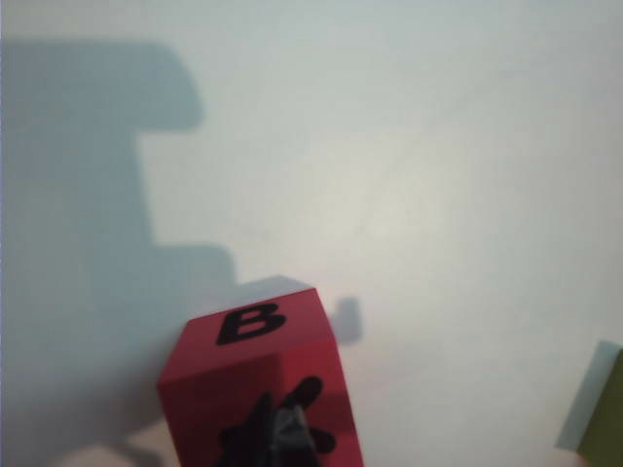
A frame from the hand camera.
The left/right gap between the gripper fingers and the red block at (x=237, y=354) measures 1.5 centimeters to the left.
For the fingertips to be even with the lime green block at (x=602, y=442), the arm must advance 5.8 centimeters.
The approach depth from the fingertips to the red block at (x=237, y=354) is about 3.0 centimeters.
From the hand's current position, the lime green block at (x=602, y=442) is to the right.
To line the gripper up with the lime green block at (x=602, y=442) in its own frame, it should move 12.8 centimeters to the right and 8.8 centimeters down.
